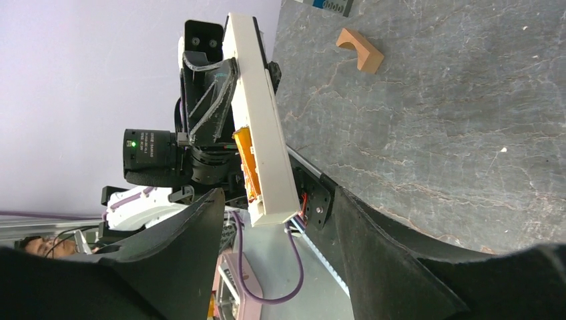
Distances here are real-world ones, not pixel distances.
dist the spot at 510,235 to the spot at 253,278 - 24 inches
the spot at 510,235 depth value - 9 inches
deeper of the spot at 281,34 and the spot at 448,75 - the spot at 281,34
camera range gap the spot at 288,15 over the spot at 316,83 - 4 inches
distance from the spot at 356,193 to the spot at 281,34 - 16 inches
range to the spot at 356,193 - 16 inches
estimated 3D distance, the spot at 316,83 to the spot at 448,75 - 10 inches
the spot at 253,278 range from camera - 28 inches
